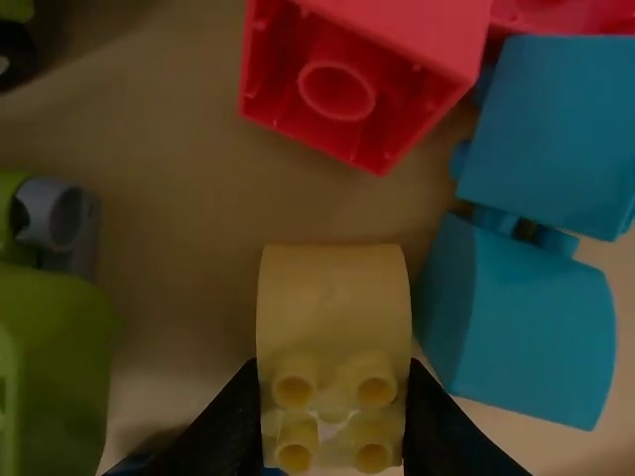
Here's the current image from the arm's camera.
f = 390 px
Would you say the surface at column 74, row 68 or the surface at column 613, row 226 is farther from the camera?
The surface at column 74, row 68
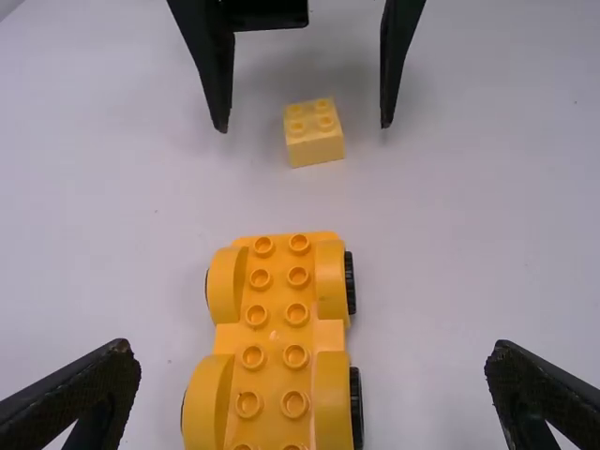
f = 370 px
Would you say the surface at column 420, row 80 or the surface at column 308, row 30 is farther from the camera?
The surface at column 308, row 30
